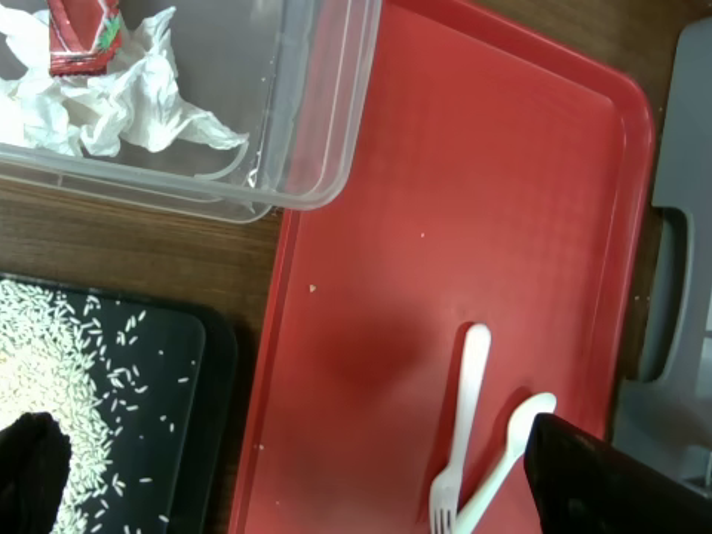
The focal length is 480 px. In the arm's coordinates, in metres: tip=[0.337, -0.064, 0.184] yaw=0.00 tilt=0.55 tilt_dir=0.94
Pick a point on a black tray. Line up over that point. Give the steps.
Black tray: pixel (186, 331)
Going straight down, the gripper lands at: (182, 318)
Error right in the image ≈ 0.002 m
Error up in the image ≈ -0.007 m
Image right, in the arm's axes = (cos(yaw), sin(yaw)) = (cos(0.00), sin(0.00)) = (1.000, 0.000)
Image up, in the arm's axes = (-sin(yaw), cos(yaw)) = (0.000, 1.000)
Move = error right × image right + error up × image up = 0.002 × (1.000, 0.000) + (-0.007) × (0.000, 1.000) = (0.002, -0.007) m
New position = tip + move = (0.337, -0.064) + (0.002, -0.007) = (0.339, -0.071) m
Distance to move = √(0.002² + (-0.007)²) = 0.007 m
Lined up already (within 0.02 m)? 0.007 < 0.02, so yes
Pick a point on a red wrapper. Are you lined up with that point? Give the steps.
Red wrapper: pixel (86, 22)
Going straight down, the gripper lands at: (182, 318)
Error right in the image ≈ -0.047 m
Error up in the image ≈ 0.137 m
Image right, in the arm's axes = (cos(yaw), sin(yaw)) = (cos(0.00), sin(0.00)) = (1.000, 0.000)
Image up, in the arm's axes = (-sin(yaw), cos(yaw)) = (0.000, 1.000)
Move = error right × image right + error up × image up = -0.047 × (1.000, 0.000) + 0.137 × (0.000, 1.000) = (-0.047, 0.137) m
New position = tip + move = (0.337, -0.064) + (-0.047, 0.137) = (0.290, 0.073) m
Distance to move = √((-0.047)² + 0.137²) = 0.145 m
Lined up (within 0.02 m)? 0.145 ≥ 0.02, so no
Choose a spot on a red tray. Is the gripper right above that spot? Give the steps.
Red tray: pixel (479, 227)
Going straight down, the gripper lands at: (182, 318)
Error right in the image ≈ 0.210 m
Error up in the image ≈ 0.059 m
Image right, in the arm's axes = (cos(yaw), sin(yaw)) = (cos(0.00), sin(0.00)) = (1.000, 0.000)
Image up, in the arm's axes = (-sin(yaw), cos(yaw)) = (0.000, 1.000)
Move = error right × image right + error up × image up = 0.210 × (1.000, 0.000) + 0.059 × (0.000, 1.000) = (0.210, 0.059) m
New position = tip + move = (0.337, -0.064) + (0.210, 0.059) = (0.547, -0.005) m
Distance to move = √(0.210² + 0.059²) = 0.218 m
Lined up (within 0.02 m)? 0.218 ≥ 0.02, so no
